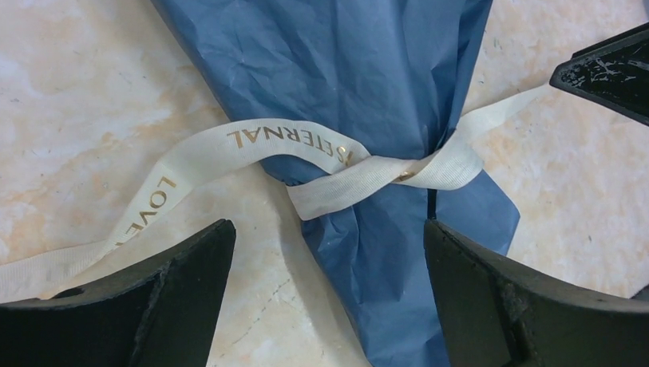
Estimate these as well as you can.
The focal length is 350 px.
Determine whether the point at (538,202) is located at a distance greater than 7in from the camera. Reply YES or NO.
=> YES.
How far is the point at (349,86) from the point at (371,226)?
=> 3.1in.
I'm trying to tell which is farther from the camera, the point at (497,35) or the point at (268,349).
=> The point at (497,35).
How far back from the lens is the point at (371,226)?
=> 7.8in.
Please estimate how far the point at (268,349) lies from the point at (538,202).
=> 11.4in.
